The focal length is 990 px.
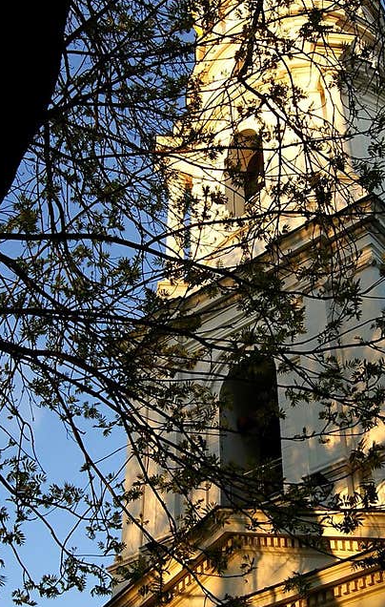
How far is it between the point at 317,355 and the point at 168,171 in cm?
625

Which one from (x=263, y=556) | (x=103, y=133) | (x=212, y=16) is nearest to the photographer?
(x=103, y=133)

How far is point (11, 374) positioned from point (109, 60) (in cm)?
279

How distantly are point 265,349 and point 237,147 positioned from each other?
1.65 metres

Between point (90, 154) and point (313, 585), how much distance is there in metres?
7.98

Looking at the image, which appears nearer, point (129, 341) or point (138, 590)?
point (129, 341)

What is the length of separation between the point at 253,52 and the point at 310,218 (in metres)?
1.60

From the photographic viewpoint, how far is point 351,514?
8970mm

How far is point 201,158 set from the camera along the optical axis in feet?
30.3

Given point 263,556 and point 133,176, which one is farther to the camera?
point 263,556

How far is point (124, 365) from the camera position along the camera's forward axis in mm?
7960

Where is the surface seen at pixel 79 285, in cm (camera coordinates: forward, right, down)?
(841, -96, -15)

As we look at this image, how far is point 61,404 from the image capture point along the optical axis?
8.32 meters

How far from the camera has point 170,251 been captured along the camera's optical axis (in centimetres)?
963

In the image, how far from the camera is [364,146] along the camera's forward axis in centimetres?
2159

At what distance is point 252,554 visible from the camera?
1523 centimetres

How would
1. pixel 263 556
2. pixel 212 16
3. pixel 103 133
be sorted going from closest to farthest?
1. pixel 103 133
2. pixel 212 16
3. pixel 263 556

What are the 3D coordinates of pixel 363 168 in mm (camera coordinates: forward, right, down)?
(8455, 1398, -1102)

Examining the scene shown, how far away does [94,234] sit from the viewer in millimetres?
7208

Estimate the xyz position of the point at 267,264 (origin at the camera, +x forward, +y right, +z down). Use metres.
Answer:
(9.27, 0.68, -0.35)

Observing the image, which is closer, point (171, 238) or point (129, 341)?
point (129, 341)

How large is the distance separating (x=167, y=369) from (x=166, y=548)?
1.56 m

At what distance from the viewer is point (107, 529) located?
8636mm
